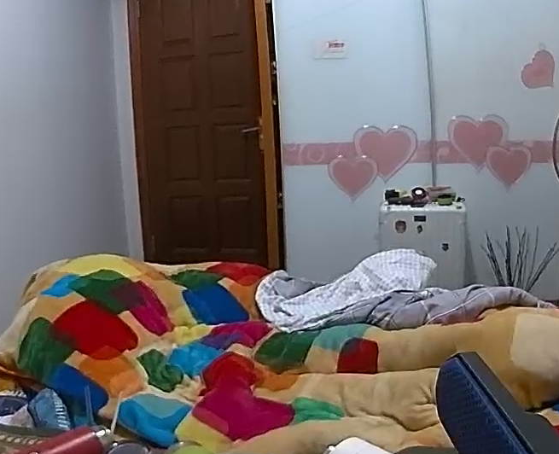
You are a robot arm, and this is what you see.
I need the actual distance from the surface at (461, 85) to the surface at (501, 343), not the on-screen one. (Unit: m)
I'd say 1.71m.
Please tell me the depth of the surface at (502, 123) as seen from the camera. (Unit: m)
The surface at (502, 123) sits about 2.27m away.
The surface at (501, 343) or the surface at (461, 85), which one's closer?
The surface at (501, 343).
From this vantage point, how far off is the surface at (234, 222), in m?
3.18m from the camera.
